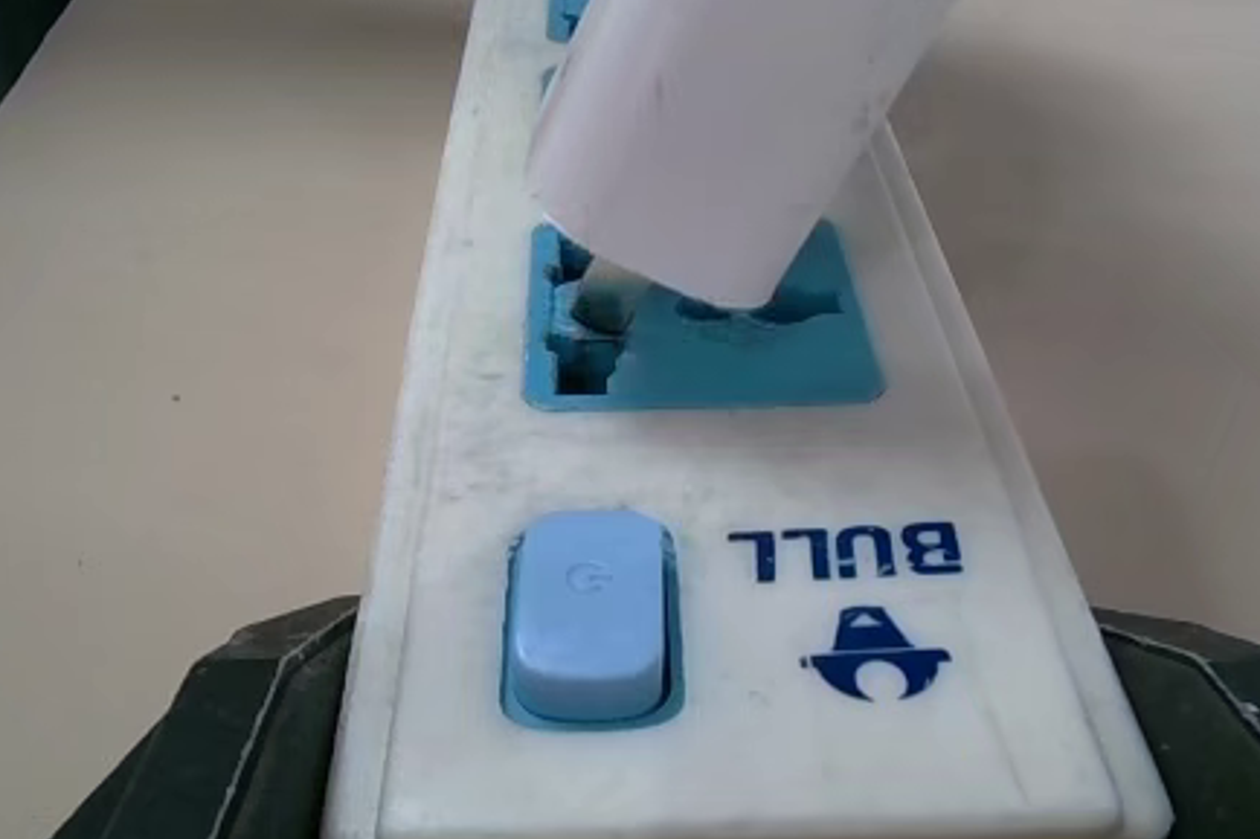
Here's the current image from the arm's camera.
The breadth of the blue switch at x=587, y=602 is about 10 millimetres.
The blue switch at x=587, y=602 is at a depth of 77 millimetres.
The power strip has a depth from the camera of 73 millimetres.
